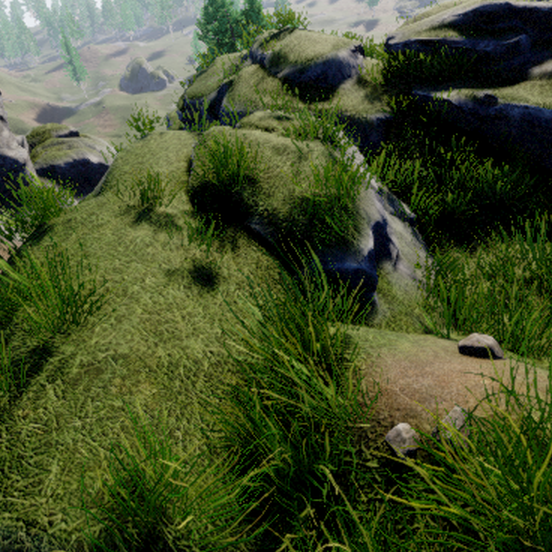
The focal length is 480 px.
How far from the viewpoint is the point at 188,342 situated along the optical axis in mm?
4185

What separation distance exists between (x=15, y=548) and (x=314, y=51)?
33.6 ft

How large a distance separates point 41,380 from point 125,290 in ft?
3.74

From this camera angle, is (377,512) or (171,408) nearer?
(377,512)

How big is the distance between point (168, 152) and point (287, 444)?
5.42m

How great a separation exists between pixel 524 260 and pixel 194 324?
16.5ft

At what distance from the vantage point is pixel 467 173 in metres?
8.81

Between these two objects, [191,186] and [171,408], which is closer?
[171,408]

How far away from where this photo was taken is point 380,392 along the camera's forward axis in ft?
11.6

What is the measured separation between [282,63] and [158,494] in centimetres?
976

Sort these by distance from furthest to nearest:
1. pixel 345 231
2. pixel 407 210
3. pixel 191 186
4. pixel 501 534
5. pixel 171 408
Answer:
pixel 407 210, pixel 191 186, pixel 345 231, pixel 171 408, pixel 501 534

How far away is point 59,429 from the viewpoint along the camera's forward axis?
128 inches

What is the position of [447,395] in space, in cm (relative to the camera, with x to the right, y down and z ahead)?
(108, 73, 342)

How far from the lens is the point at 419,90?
32.6 feet

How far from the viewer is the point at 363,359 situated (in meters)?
3.95

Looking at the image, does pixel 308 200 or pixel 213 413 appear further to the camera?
pixel 308 200

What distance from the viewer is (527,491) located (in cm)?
261

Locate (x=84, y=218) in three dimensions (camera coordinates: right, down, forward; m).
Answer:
(-2.40, -0.73, 5.76)

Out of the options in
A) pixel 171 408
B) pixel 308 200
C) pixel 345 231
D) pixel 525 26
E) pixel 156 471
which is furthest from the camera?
pixel 525 26

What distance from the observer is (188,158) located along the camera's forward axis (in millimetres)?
7429

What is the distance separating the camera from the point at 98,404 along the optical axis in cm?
341

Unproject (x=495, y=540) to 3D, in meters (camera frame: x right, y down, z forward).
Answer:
(0.97, 1.16, 2.55)

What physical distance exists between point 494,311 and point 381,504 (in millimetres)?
3409
